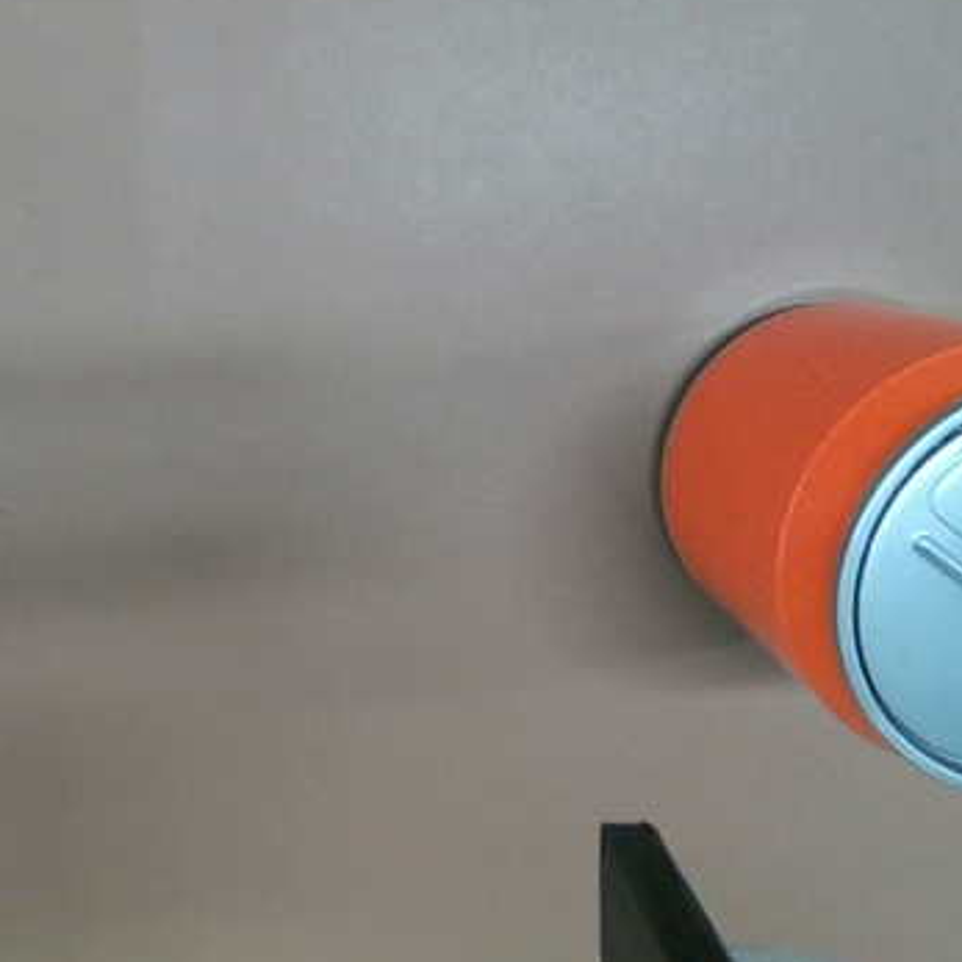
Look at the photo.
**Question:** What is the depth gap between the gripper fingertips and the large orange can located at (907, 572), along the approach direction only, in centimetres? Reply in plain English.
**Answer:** In the pointing direction, the distance still to close between the jaws and the large orange can located at (907, 572) is 22.0 centimetres.

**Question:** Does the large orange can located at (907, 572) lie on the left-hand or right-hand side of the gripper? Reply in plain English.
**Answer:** Relative to the gripper, the large orange can located at (907, 572) is on the right.

